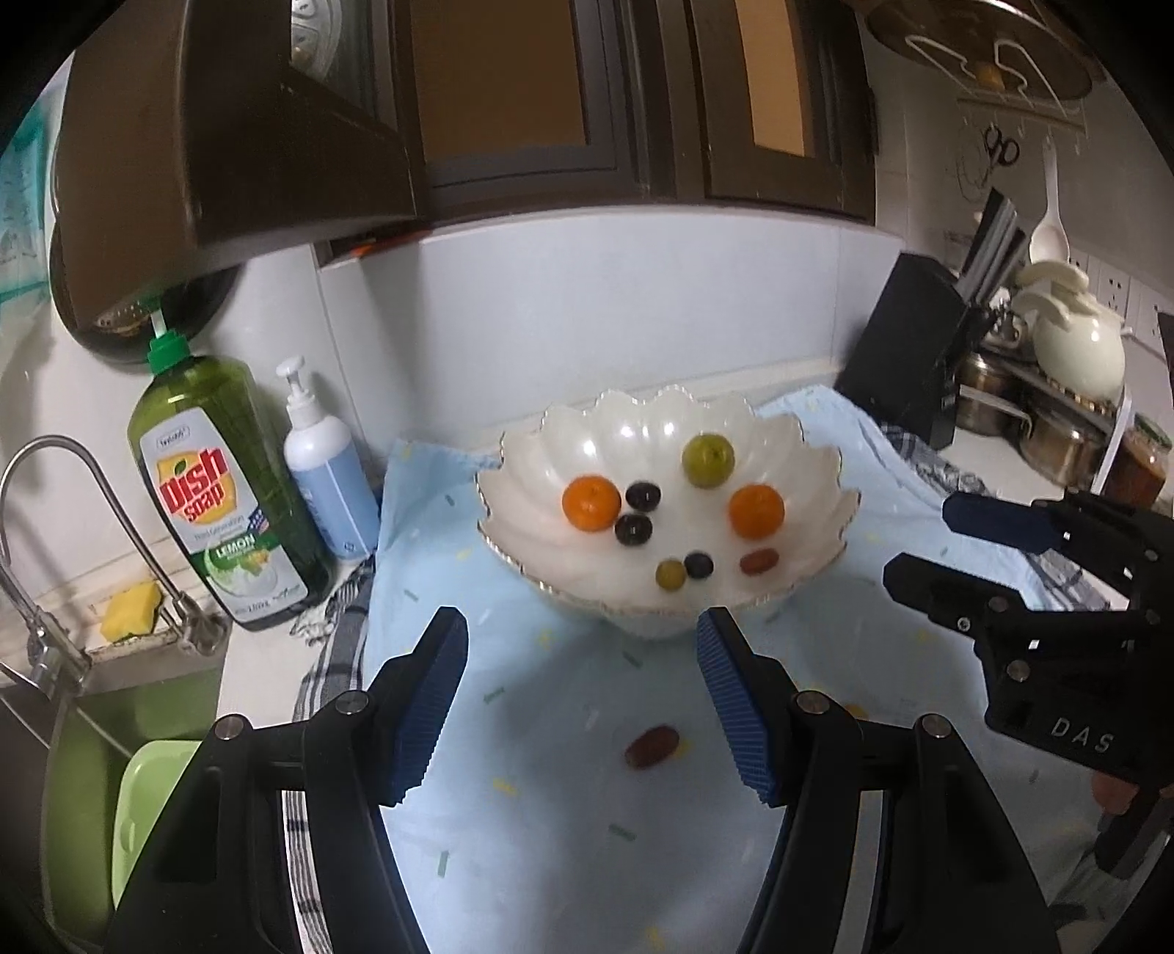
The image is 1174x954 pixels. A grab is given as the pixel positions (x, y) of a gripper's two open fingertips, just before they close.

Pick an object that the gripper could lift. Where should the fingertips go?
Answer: [[602, 556], [662, 523]]

